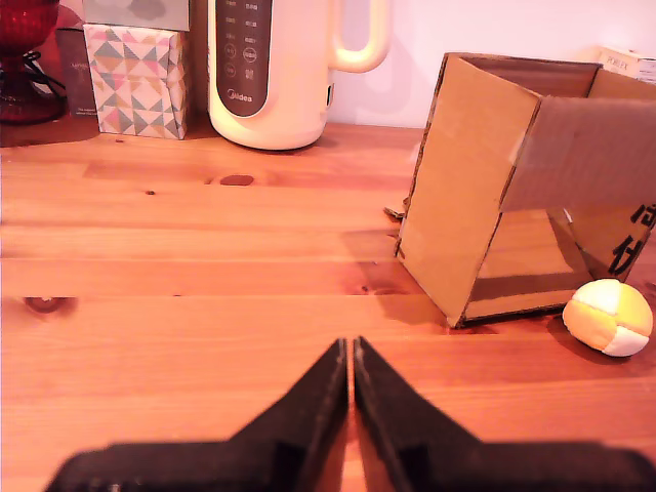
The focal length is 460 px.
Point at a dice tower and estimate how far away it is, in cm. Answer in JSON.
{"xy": [466, 196], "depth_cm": 30.2}
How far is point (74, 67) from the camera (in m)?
0.549
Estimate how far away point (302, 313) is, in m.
0.332
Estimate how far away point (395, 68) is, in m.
0.681
